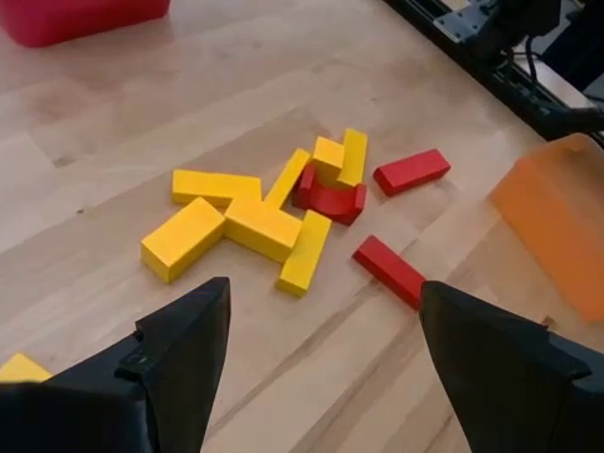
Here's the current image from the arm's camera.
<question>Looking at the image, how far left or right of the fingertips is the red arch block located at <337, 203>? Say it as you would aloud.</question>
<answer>right by thirty-seven millimetres</answer>
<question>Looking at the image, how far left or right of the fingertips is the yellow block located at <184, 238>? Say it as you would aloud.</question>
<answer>left by eighty-six millimetres</answer>
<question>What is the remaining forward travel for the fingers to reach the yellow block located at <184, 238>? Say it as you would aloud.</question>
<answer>one hundred eighty-five millimetres</answer>
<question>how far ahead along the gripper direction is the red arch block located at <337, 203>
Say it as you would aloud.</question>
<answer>two hundred seventy-one millimetres</answer>
